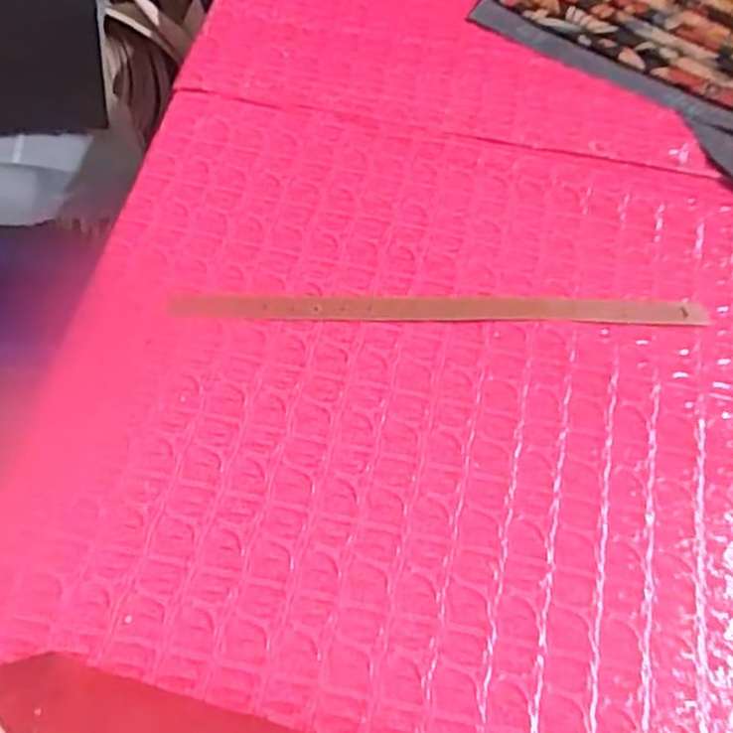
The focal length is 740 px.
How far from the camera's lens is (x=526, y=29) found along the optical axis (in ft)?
1.257

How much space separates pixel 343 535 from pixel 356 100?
21.2 centimetres

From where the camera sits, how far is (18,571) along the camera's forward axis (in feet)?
0.774

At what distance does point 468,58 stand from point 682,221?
0.442 ft

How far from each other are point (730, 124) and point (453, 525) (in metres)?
0.239

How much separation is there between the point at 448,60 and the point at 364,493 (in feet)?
0.765

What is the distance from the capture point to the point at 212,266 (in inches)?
11.96

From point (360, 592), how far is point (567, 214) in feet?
0.615

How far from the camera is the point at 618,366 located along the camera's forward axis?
0.285 m

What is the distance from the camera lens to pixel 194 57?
1.206 ft

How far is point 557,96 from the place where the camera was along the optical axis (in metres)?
0.360

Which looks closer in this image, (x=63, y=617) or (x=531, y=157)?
(x=63, y=617)

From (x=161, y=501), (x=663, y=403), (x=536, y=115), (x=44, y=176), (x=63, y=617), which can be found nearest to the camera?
(x=63, y=617)

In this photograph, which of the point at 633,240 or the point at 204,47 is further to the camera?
the point at 204,47

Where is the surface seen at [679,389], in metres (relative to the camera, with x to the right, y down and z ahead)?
(0.119, 0.009, 0.282)

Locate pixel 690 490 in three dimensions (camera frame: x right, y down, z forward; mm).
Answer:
(115, 44, 263)

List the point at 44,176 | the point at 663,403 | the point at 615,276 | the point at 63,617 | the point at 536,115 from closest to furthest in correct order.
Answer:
the point at 63,617
the point at 663,403
the point at 615,276
the point at 536,115
the point at 44,176

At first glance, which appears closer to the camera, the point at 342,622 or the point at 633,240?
the point at 342,622

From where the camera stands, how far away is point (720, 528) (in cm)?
25.6

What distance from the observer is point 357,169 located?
0.335 meters

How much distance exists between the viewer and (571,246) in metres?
0.318

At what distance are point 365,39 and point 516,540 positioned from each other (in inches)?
10.41

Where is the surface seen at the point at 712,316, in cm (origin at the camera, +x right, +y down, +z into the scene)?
(14.0, -2.0, 30.2)
